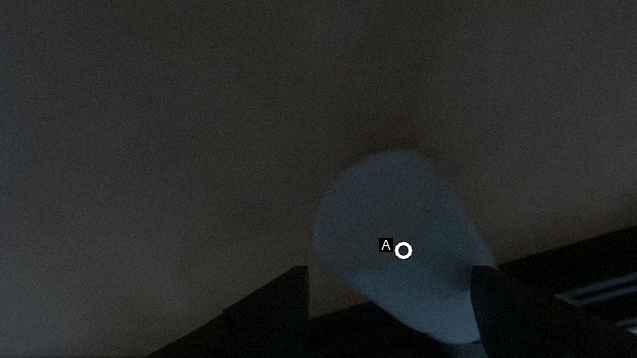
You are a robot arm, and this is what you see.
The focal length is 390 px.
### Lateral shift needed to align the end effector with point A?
right 0.2 cm

